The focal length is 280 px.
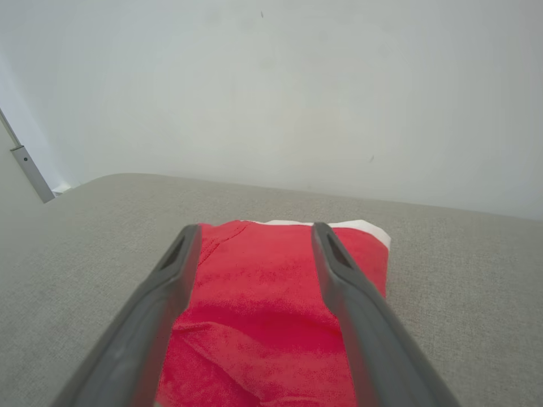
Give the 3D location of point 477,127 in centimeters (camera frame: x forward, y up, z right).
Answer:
(41.0, 11.1, 29.9)

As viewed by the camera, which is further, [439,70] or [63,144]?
[63,144]

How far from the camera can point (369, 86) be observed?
45.2 centimetres

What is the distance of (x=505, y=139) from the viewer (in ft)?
1.313

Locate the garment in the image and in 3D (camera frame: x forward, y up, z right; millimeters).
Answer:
[254,294], at (182, -61, -11)

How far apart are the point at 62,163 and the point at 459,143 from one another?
122.8 cm

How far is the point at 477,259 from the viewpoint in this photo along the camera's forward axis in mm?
260

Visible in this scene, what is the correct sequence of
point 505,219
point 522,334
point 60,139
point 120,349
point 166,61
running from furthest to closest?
point 60,139
point 166,61
point 505,219
point 522,334
point 120,349

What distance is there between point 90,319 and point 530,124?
0.590 m

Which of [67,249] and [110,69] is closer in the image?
[67,249]

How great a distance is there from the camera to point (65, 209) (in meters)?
0.534

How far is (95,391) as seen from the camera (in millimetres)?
49

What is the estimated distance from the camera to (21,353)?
241mm

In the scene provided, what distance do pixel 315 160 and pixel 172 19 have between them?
0.389 meters

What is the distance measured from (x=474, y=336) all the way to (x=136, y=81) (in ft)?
2.531

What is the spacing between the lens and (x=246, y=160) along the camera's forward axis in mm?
627

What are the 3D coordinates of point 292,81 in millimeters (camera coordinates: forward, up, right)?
(503, 214, 36)

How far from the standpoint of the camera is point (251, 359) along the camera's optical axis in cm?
15.5
